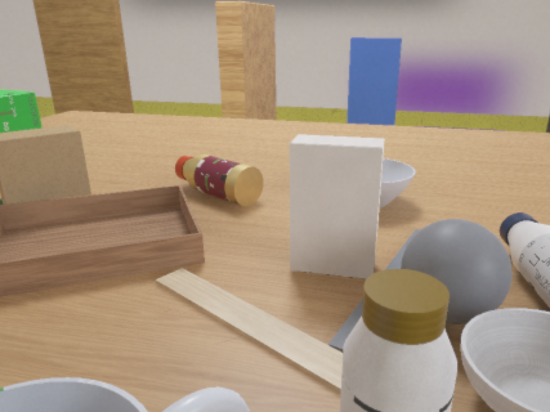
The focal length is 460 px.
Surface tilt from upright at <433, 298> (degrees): 90
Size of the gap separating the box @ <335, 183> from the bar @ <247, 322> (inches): 2.3
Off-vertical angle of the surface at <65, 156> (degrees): 0
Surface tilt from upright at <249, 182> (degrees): 0
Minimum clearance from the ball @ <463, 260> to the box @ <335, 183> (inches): 1.2
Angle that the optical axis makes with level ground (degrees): 21
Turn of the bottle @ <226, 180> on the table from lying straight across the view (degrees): 43
